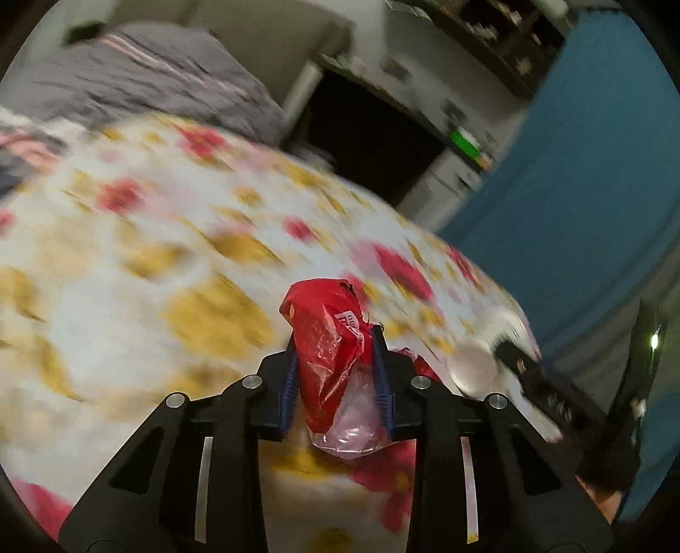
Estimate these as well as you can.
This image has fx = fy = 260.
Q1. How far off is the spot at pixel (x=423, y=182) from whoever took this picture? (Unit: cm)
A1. The camera is 111.1 centimetres from the spot at pixel (x=423, y=182).

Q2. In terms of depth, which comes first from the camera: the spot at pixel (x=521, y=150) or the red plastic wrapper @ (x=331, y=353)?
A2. The red plastic wrapper @ (x=331, y=353) is in front.

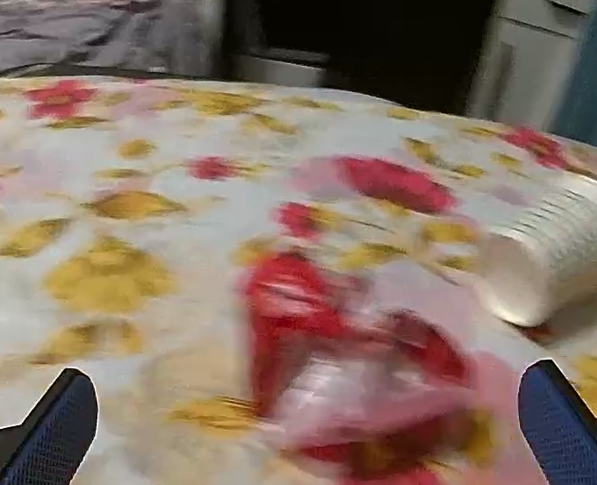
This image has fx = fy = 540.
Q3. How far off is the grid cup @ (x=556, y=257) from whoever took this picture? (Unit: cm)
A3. The camera is 24.2 centimetres from the grid cup @ (x=556, y=257).

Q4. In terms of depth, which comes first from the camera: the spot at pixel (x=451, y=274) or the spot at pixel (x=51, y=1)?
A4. The spot at pixel (x=451, y=274) is in front.

